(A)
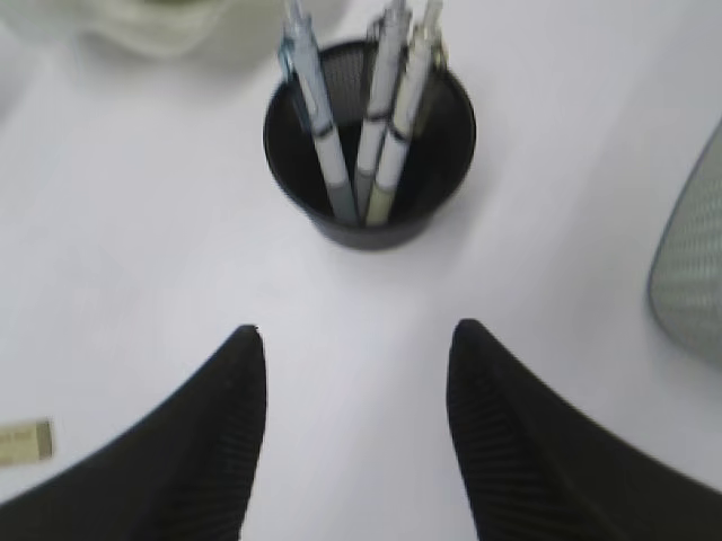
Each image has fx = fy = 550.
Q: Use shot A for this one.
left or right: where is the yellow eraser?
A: Left
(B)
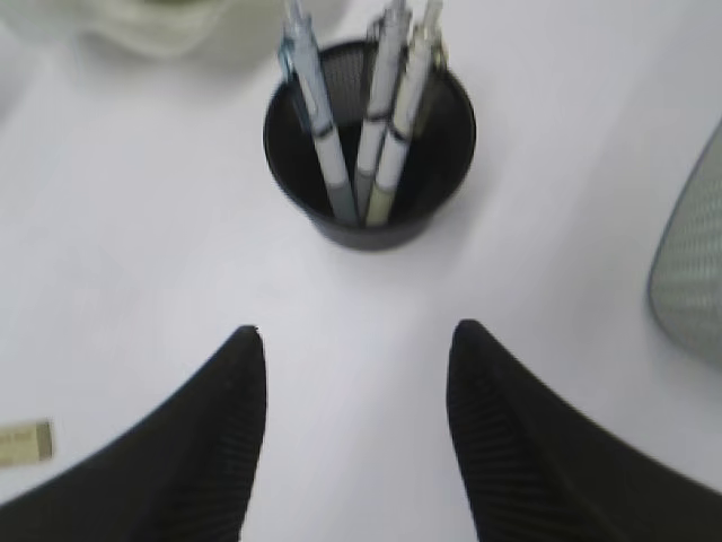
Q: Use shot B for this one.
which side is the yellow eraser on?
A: Left
